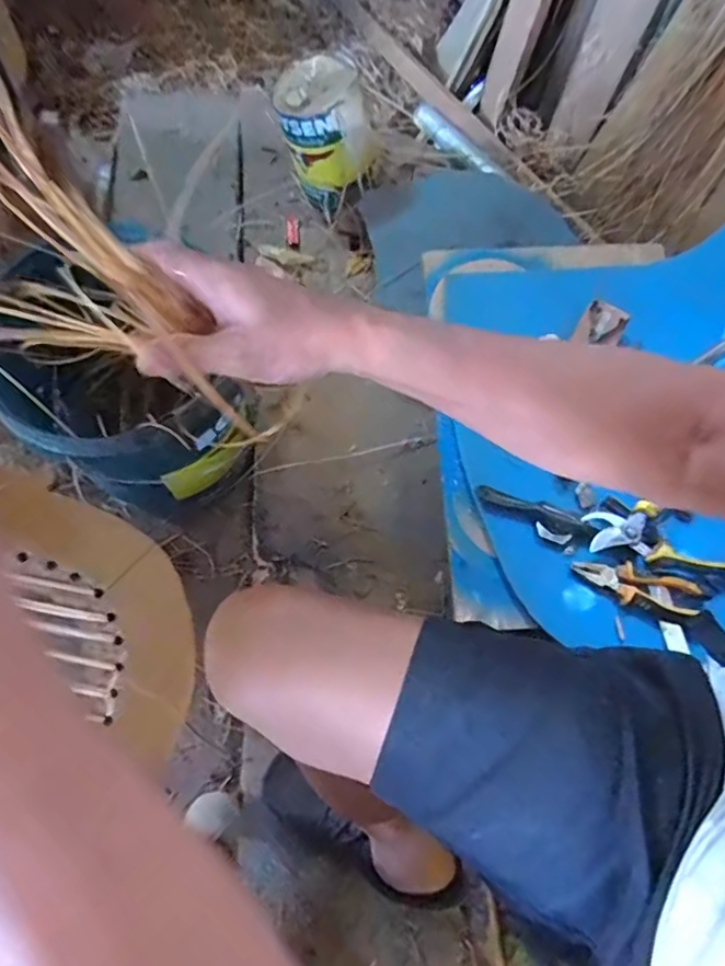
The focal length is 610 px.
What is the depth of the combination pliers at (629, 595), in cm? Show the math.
Opposite edges: (571, 569), (700, 608)
Actual size across the view ≈ 15.8 cm
Size in the image = √((700 − 571)² + (608 − 569)²) = 135 px
Depth = focal length × actual size ÷ size in the image = 610 × 15.8 ÷ 135 = 71.4 cm
